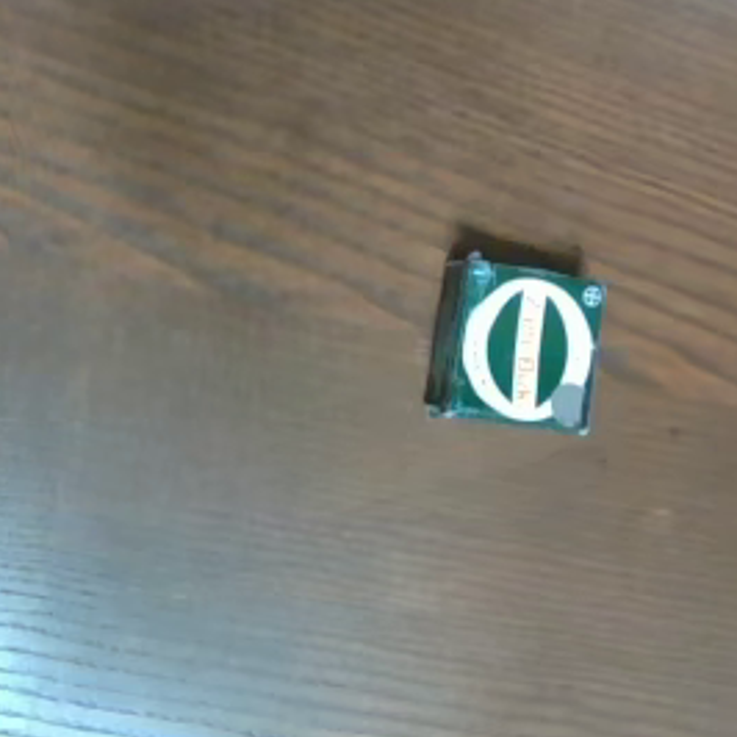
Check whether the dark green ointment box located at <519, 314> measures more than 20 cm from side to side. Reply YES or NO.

NO

